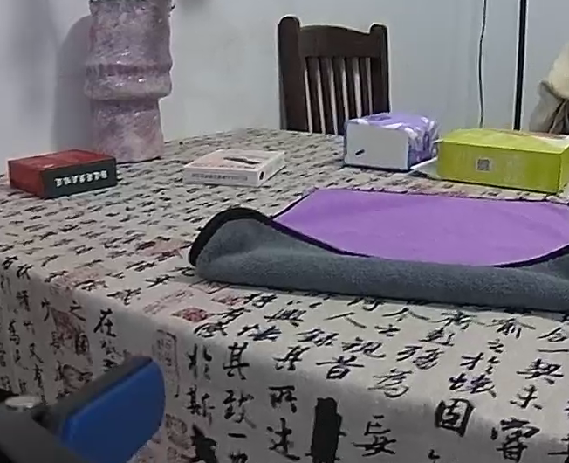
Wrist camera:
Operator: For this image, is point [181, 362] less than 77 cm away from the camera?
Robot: yes
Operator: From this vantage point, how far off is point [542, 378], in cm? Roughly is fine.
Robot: It's roughly 32 cm from the lens.
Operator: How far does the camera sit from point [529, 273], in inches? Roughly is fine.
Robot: Its depth is about 16 in.
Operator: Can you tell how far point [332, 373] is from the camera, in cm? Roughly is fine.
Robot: Its depth is about 34 cm.
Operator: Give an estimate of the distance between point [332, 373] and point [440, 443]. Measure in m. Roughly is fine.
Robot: The distance is about 0.07 m.
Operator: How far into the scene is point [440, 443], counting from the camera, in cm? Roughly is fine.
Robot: Estimated at 30 cm.
